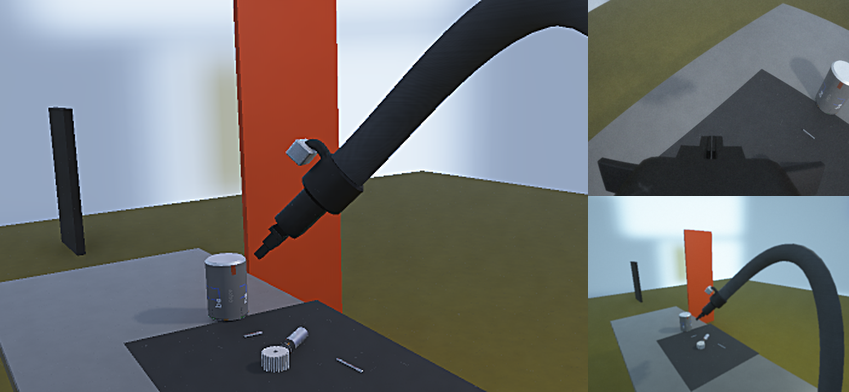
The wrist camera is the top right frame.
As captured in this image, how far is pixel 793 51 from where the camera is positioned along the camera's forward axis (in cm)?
49.6

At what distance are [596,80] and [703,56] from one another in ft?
4.60

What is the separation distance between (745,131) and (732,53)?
255mm

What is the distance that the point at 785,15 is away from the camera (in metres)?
0.65

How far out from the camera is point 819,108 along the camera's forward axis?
364 millimetres

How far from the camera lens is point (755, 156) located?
0.31 metres

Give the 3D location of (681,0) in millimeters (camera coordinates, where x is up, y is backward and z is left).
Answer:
(1527, -2361, 594)

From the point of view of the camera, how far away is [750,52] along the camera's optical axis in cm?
49.8

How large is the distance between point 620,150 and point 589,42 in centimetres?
238.6

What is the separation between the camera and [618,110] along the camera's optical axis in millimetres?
1139

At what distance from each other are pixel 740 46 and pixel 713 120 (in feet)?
0.88

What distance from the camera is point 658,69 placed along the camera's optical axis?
137.9 cm

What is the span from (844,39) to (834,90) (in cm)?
42.1

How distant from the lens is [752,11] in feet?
6.42

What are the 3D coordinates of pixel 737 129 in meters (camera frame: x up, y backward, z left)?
(-0.066, -0.350, -0.040)

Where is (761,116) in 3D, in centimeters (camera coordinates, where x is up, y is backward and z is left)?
(-4.0, -36.6, -9.3)

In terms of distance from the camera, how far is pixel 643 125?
36.7 centimetres
